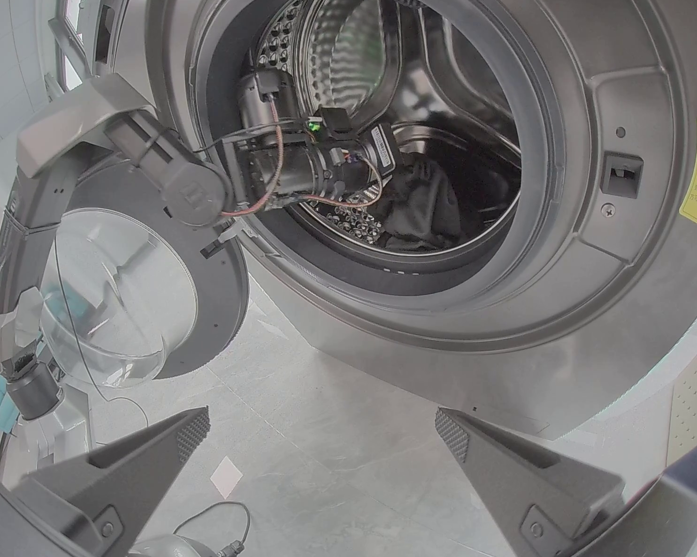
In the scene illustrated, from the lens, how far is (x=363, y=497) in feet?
1.192

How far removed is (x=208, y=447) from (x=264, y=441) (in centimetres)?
20.0

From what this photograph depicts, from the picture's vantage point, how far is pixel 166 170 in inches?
5.84

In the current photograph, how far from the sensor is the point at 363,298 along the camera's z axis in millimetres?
297

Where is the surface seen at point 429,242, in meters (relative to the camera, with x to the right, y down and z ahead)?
(0.111, -0.050, 0.328)

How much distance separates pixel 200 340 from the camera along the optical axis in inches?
15.08

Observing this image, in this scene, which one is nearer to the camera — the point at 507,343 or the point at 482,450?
the point at 482,450

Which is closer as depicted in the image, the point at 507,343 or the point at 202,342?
the point at 507,343

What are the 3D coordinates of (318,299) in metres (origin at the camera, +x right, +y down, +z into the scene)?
(-0.046, 0.032, 0.376)

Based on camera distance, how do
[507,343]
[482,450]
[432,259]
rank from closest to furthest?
[482,450]
[507,343]
[432,259]

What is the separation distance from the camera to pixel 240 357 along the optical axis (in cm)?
73.5

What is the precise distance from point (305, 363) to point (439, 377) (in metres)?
0.394

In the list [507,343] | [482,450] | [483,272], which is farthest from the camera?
[507,343]

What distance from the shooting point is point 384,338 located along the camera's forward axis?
34.1 centimetres

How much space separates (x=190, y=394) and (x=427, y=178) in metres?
0.922

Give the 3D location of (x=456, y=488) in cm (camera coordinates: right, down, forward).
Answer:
(20.3, 36.3, 32.9)

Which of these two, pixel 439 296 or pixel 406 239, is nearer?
pixel 439 296

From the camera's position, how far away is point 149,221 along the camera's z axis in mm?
250

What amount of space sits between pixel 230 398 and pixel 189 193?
0.673 metres

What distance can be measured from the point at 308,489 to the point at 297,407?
197 millimetres

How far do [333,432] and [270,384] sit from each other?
239 millimetres

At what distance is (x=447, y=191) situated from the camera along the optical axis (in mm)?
317

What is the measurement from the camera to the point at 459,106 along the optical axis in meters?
0.308
